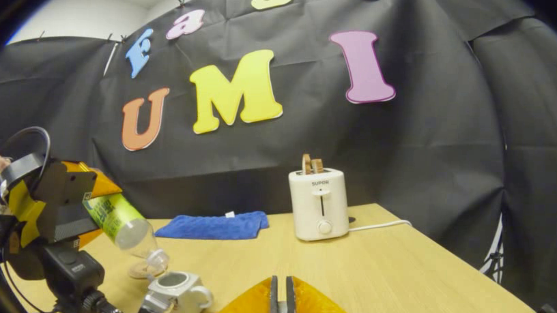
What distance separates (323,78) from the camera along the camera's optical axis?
0.65 m

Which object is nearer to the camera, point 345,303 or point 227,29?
point 345,303

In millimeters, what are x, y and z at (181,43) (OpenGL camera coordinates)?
(-482, 661, -867)

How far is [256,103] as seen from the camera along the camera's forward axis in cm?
73.1

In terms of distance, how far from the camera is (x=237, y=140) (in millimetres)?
742

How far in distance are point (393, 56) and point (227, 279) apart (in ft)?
2.68

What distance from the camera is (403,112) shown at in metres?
0.58

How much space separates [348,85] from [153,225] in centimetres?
89.1

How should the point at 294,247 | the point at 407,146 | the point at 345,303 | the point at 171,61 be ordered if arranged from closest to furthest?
the point at 345,303 → the point at 294,247 → the point at 407,146 → the point at 171,61

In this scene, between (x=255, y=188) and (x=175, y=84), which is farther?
(x=175, y=84)

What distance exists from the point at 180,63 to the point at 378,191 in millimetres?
1023

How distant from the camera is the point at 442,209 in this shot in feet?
1.67

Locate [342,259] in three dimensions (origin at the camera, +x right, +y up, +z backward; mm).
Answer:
(114, -205, -333)

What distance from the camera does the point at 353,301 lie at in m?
0.20

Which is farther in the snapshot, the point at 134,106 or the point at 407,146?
the point at 134,106

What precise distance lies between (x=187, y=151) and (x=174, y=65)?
19.52 inches

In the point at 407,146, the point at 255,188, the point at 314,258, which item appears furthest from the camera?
the point at 255,188

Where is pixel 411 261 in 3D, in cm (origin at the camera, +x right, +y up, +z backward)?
(22.1, -18.8, -26.6)

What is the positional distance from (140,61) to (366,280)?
4.710 feet

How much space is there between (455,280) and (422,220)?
17.09 inches

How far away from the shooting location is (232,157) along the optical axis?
742 millimetres

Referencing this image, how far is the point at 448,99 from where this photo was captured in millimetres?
508

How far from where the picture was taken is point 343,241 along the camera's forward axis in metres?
0.42
